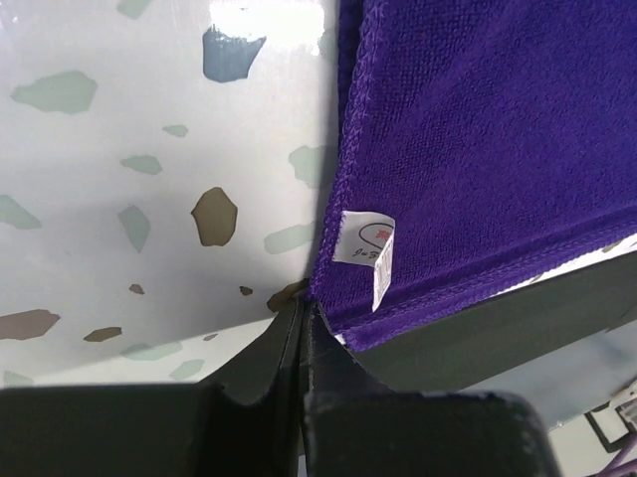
Q: What's the range from the camera to point <358, 22>?
(1) 172 mm
(2) 336 mm
(3) 88 mm
A: (3) 88 mm
Q: Let me know the depth of point <618, 27>.
(1) 118 mm
(2) 71 mm
A: (1) 118 mm
Q: What's the camera depth reading for point <304, 229>?
(1) 209 mm
(2) 125 mm
(3) 350 mm
(4) 585 mm
A: (2) 125 mm
Q: Tell me if point <404, 281> is beyond 66 mm from the camera.
(1) Yes
(2) No
A: (1) Yes
Q: Tell me if point <484, 118> is beyond 85 mm from the camera.
(1) Yes
(2) No
A: (1) Yes
Q: How far is it from point <618, 27> over to point <358, 22>?
(1) 89 mm
(2) 41 mm
A: (1) 89 mm
